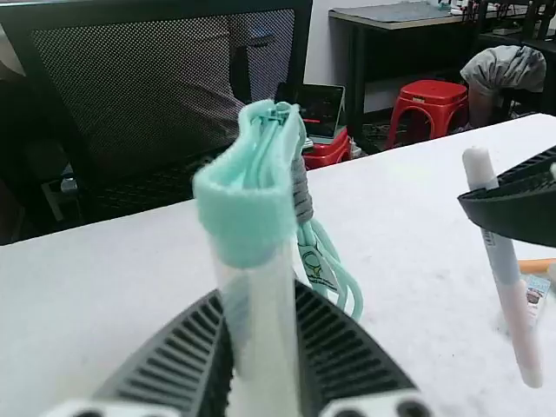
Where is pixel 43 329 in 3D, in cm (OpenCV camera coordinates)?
(-20.6, 10.4, 34.7)

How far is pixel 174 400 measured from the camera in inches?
3.16

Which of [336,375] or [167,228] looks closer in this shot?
[336,375]

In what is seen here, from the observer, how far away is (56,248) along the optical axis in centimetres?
44.7

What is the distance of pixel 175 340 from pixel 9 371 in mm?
307

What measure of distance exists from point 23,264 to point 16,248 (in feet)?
0.138

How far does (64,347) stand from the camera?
0.327m

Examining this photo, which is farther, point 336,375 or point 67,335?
point 67,335

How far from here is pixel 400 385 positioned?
0.083 metres

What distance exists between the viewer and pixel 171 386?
0.083m

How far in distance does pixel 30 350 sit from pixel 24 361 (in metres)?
0.011

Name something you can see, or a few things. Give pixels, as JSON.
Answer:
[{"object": "pouch", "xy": [253, 200]}]

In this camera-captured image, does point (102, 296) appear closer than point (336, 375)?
No

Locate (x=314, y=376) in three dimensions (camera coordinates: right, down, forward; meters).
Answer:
(0.008, 0.037, 0.088)

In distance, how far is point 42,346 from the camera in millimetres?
332

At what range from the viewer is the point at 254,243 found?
0.091 meters

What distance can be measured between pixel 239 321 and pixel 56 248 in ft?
1.374

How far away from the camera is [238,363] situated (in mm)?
110
